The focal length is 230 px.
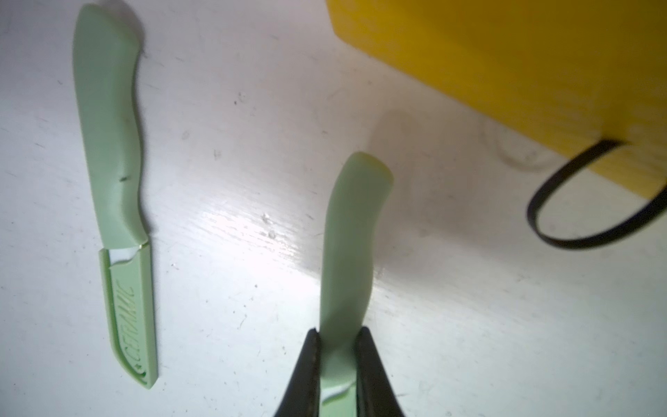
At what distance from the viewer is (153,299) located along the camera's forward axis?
0.122 m

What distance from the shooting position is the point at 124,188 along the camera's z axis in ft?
0.327

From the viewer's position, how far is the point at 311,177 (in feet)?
0.325

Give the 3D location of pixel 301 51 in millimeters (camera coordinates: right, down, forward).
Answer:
(-12, -53, 86)

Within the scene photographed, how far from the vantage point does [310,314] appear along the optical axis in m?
0.121

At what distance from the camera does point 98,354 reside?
0.444 ft

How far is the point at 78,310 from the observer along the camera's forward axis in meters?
0.126

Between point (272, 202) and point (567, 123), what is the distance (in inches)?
4.72

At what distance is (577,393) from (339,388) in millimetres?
159

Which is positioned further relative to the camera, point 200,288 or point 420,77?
point 200,288

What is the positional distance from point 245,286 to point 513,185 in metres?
0.129

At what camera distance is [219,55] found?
0.285 ft

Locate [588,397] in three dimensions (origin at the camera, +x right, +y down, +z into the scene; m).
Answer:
(0.144, 0.101, 0.132)

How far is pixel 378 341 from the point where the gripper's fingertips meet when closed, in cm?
4.1

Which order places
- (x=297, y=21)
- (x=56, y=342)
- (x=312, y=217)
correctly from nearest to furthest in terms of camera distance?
(x=297, y=21)
(x=312, y=217)
(x=56, y=342)

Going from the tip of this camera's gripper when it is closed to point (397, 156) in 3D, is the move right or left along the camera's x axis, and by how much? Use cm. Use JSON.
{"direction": "right", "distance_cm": 2.6}

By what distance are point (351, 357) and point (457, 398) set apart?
4.14 inches

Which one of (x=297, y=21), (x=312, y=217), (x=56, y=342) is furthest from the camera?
(x=56, y=342)

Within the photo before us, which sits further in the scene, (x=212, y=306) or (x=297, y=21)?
(x=212, y=306)

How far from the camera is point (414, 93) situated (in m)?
0.089

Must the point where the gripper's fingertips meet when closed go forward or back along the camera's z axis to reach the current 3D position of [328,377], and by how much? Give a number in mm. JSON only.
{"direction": "back", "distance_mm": 24}

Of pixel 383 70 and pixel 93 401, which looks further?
pixel 93 401

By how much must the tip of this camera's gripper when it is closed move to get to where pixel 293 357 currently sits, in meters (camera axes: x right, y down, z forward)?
(-0.023, 0.027, 0.035)

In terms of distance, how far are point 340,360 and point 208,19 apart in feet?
0.391

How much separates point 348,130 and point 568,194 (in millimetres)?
96

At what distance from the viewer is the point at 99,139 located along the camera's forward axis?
95mm

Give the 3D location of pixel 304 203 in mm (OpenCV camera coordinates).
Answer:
(-13, -1, 103)
